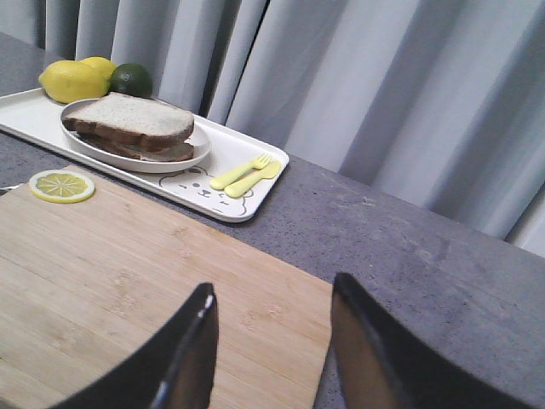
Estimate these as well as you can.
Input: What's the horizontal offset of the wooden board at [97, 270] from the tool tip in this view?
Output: Just about 0.145 metres to the left.
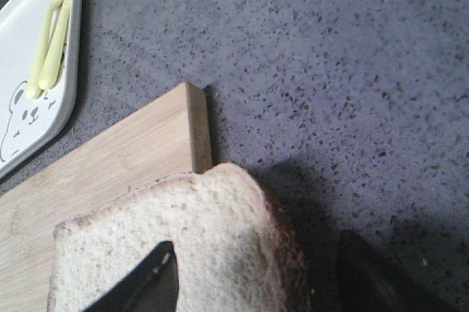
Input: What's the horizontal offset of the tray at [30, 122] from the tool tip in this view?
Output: Just about 0.205 metres to the left.
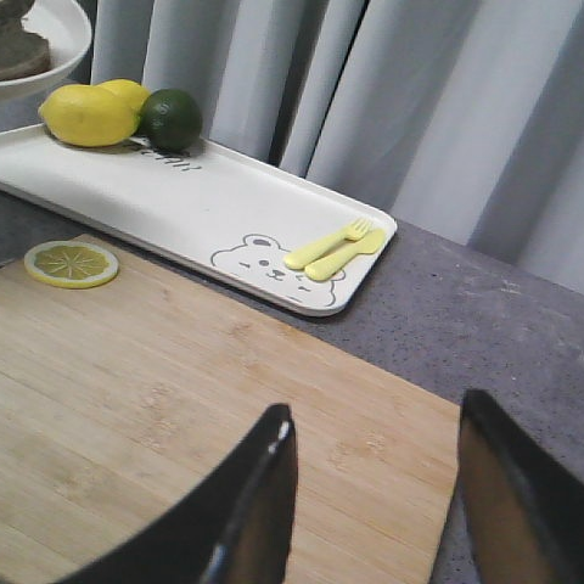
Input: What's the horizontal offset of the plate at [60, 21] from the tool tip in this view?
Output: Just about 0.222 metres to the left.
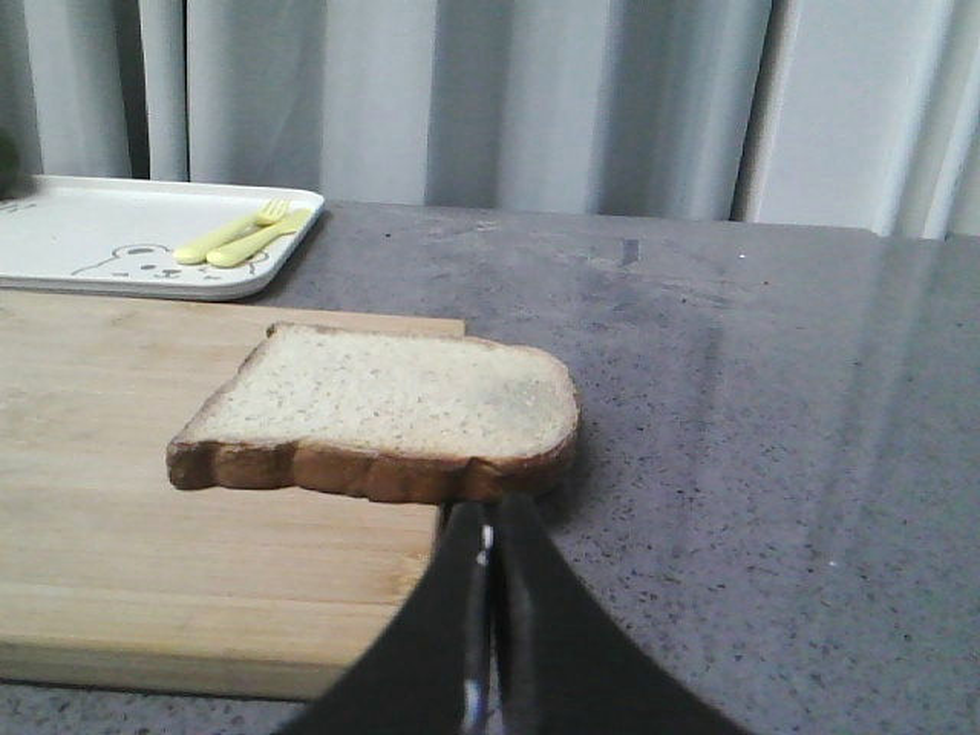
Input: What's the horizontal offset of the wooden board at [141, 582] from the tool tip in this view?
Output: Just about 0.100 metres to the left.
